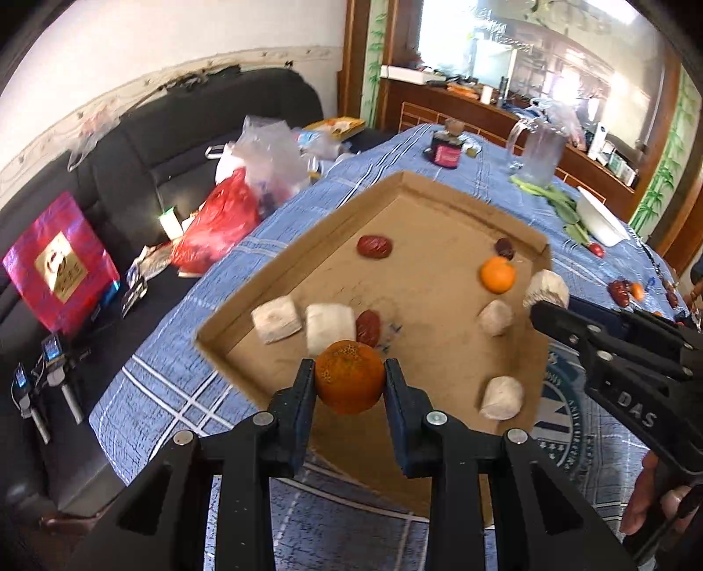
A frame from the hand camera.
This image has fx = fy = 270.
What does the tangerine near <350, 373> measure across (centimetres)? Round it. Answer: 3 cm
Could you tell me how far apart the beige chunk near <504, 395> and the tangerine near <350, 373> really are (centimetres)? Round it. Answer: 11 cm
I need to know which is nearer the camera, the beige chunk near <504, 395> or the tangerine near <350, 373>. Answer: the tangerine
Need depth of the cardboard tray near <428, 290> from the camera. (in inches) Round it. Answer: 9 in
